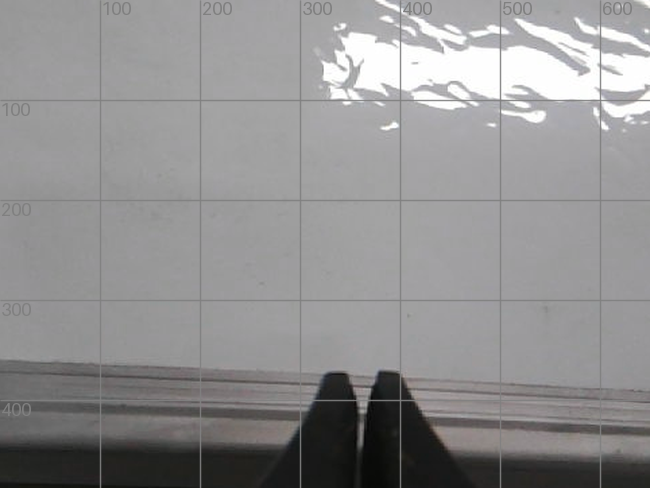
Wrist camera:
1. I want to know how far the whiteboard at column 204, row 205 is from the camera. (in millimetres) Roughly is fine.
About 174 mm
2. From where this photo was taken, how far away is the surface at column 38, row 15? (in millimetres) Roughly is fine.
About 180 mm
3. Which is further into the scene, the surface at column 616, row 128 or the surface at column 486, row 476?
The surface at column 616, row 128
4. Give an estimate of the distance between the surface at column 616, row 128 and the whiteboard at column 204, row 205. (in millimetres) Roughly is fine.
About 117 mm
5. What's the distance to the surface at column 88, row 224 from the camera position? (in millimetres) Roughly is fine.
About 172 mm
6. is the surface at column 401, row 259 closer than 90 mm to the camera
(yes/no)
No
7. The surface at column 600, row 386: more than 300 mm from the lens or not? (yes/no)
No
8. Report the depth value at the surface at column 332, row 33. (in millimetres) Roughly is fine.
About 184 mm
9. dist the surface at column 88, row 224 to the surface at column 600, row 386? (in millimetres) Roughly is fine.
About 139 mm
